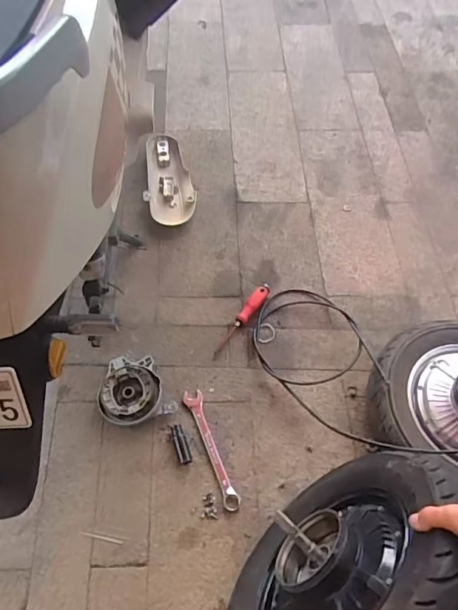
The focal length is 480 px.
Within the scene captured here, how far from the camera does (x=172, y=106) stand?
139.8cm

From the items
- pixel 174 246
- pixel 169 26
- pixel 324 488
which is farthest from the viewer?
pixel 169 26

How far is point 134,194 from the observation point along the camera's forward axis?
3.936 feet

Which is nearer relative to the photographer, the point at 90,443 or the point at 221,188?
the point at 90,443

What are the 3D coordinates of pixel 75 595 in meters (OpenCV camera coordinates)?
(-0.255, 0.481, 0.790)

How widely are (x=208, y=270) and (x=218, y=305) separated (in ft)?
0.324

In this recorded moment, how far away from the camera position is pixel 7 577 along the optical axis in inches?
31.39

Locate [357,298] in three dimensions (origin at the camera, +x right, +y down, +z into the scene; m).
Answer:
(0.295, -0.016, 1.127)

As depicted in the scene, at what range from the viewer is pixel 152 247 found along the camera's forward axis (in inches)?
45.14

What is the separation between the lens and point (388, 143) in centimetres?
136.6

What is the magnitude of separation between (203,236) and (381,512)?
733mm

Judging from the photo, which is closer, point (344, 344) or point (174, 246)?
point (344, 344)

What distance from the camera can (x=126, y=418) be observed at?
0.911 metres

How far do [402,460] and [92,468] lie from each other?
1.796 ft

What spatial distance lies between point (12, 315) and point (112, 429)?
492 mm

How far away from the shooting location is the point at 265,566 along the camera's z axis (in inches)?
29.65

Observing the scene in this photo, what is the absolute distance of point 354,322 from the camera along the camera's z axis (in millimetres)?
1066

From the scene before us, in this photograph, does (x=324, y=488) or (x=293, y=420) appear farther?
(x=293, y=420)

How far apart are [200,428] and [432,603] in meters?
0.528

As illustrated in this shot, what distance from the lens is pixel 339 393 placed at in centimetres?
99.9

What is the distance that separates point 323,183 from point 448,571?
0.981 meters

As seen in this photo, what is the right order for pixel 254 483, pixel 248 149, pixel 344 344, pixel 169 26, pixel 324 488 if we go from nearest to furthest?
pixel 324 488
pixel 254 483
pixel 344 344
pixel 248 149
pixel 169 26

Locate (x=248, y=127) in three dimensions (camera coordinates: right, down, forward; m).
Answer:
(0.055, -0.496, 1.349)
